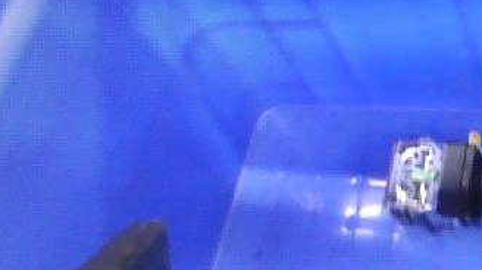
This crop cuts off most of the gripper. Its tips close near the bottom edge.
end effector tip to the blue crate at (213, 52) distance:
249 millimetres
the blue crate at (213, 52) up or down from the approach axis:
down
